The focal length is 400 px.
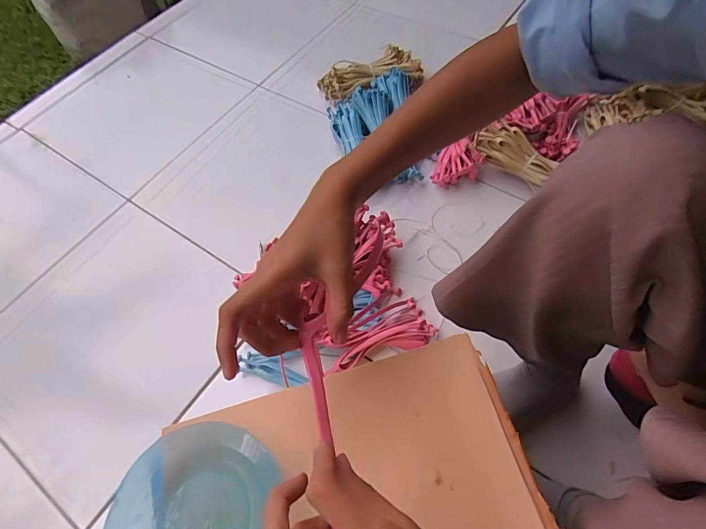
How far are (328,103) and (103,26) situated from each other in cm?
86.7

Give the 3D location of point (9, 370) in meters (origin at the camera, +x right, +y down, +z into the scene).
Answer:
(-0.595, 0.183, 0.702)

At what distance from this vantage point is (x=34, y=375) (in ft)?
2.374

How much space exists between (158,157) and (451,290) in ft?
3.246

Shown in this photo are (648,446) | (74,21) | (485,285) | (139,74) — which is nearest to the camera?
(648,446)

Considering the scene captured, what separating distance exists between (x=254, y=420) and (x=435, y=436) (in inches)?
5.96

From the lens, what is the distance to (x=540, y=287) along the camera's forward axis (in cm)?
31.7

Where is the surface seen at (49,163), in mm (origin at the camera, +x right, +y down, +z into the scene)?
(-647, -217, 854)

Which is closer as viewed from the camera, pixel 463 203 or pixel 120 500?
pixel 120 500

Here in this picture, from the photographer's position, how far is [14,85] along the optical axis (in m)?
1.372

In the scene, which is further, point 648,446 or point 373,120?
point 373,120

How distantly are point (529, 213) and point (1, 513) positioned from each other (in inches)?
41.82

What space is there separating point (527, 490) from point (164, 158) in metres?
1.142

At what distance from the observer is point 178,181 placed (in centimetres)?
84.8

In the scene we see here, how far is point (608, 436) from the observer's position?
515mm

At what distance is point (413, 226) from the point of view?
694mm

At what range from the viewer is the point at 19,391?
0.709 metres

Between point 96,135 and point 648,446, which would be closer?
point 648,446

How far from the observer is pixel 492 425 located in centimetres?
32.0

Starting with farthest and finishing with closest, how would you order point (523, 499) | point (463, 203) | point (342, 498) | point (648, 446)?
point (463, 203)
point (523, 499)
point (648, 446)
point (342, 498)

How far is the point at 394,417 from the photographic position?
1.088 feet

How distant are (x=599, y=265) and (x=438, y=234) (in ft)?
1.345

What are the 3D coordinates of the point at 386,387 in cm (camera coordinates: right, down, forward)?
(2.9, 10.6, 33.9)
